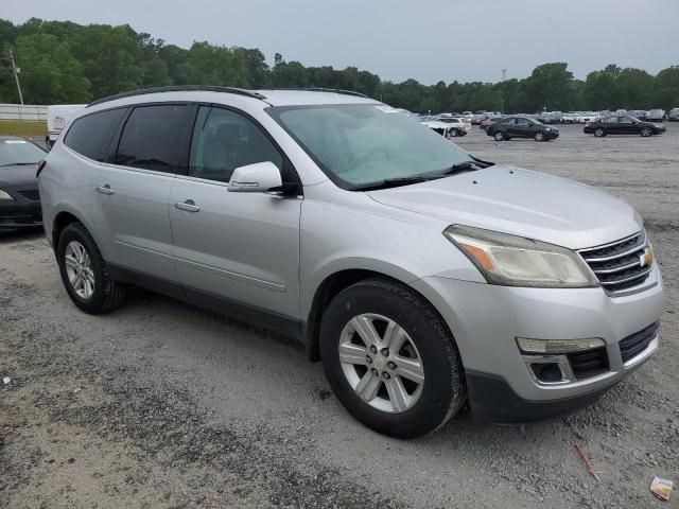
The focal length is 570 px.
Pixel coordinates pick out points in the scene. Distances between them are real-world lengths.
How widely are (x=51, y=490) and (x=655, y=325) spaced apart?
3.07 meters

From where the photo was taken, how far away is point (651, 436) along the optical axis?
293 cm

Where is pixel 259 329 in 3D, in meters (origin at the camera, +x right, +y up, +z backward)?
(-0.64, -0.60, -4.52)

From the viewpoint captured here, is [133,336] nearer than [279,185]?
No

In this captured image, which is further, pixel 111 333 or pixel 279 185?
pixel 111 333

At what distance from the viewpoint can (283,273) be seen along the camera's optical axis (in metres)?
3.27

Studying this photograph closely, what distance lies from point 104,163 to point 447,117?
4976 cm

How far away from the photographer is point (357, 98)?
4.38 meters

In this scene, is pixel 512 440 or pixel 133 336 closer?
pixel 512 440

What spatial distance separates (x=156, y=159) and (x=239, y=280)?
4.03 ft

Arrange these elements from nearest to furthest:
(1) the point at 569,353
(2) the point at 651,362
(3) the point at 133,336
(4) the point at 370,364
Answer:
(1) the point at 569,353, (4) the point at 370,364, (2) the point at 651,362, (3) the point at 133,336

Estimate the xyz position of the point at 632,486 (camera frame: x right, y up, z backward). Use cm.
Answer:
(133, -105, -257)

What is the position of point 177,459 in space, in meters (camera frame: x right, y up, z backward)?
(-0.82, -1.04, -2.87)

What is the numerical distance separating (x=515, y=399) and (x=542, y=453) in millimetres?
507

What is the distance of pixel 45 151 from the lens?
31.7ft

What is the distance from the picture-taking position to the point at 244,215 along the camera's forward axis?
11.2 feet

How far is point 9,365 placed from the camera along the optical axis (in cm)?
399

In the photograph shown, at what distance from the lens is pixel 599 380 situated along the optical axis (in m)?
2.60

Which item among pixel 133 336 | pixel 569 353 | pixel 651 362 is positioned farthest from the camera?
pixel 133 336

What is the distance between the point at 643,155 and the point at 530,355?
21.0 metres

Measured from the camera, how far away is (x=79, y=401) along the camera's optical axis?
3.47 m

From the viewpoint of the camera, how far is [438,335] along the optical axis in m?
2.64

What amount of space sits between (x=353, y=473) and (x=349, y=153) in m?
1.82
